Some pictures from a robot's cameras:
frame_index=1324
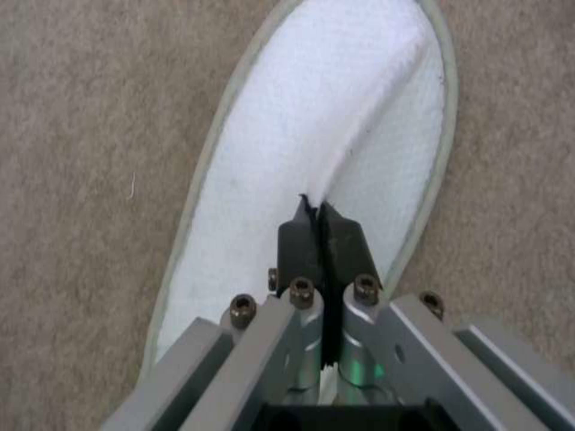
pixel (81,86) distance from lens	23.2 centimetres.
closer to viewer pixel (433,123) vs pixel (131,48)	Pixel (433,123).
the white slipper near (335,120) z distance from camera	16.0 centimetres.
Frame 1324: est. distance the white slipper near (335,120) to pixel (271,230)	5.8 centimetres.
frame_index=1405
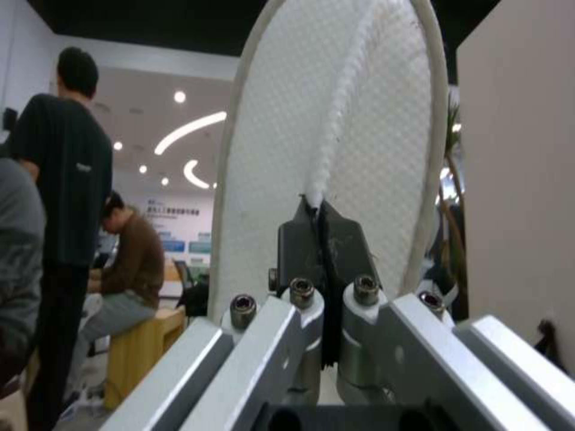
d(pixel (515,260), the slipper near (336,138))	204.1 centimetres.
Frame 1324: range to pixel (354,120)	15.3 centimetres.
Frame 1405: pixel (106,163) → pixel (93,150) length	8.6 centimetres.
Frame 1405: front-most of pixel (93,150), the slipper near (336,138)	The slipper near (336,138).
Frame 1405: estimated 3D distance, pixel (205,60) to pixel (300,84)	405.6 centimetres.
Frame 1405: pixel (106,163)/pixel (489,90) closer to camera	Pixel (106,163).
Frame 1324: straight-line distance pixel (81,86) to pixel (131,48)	4.9 centimetres.
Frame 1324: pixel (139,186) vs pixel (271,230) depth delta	3.5 centimetres.
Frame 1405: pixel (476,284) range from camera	201.0 centimetres.
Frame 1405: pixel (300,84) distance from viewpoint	17.1 centimetres.
